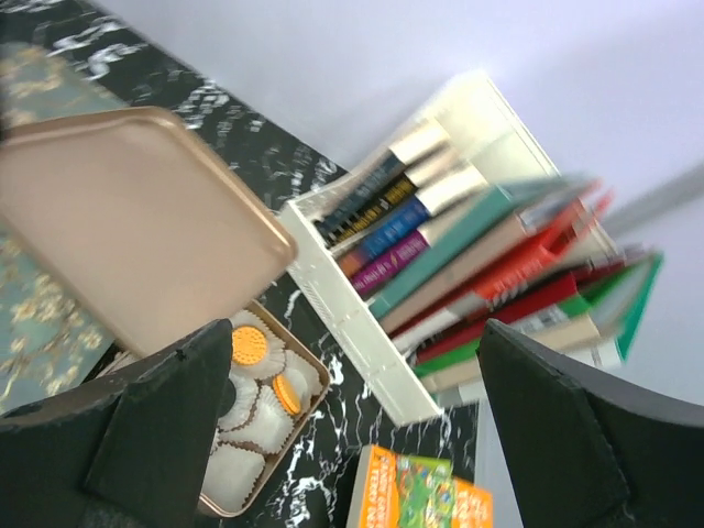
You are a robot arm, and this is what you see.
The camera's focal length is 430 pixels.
Query: Judged from the camera's view, is the sentence 'the lid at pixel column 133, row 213 is not on the gripper's left' true or false?
Result: false
Query: If a horizontal line sweeps down the photo from its top edge, which would it touch first, the lid or the yellow disc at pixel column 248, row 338?
Result: the lid
Query: To decrease the gap between the lid and the yellow disc by moving only the lid, do I sweep it right or left in the image?
Result: right
Query: If the yellow disc were reflected across the gripper in the camera view, which side of the gripper would it end up on, left or right?
Result: right
Query: Using top-left origin pixel coordinates, which of the yellow disc or the lid has the minimum vertical coordinate?
Result: the lid
Query: Suppose a person claims the lid is farther from the lens than the yellow disc. Is that person right or wrong?
Result: wrong
